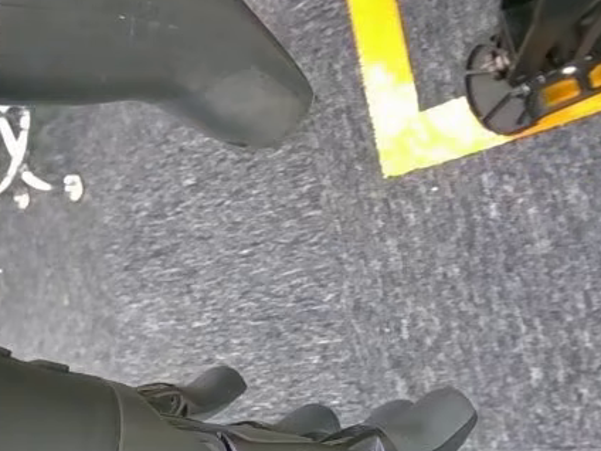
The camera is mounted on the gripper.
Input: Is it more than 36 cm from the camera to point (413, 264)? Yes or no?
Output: Yes
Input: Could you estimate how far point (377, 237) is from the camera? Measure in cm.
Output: Approx. 76.7 cm
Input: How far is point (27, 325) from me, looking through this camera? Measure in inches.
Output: Approx. 54.7 in
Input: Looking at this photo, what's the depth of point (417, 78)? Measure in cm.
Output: Approx. 73.2 cm
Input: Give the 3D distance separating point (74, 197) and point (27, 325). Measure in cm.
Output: Approx. 36.3 cm
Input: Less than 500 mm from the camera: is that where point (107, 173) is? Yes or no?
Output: No
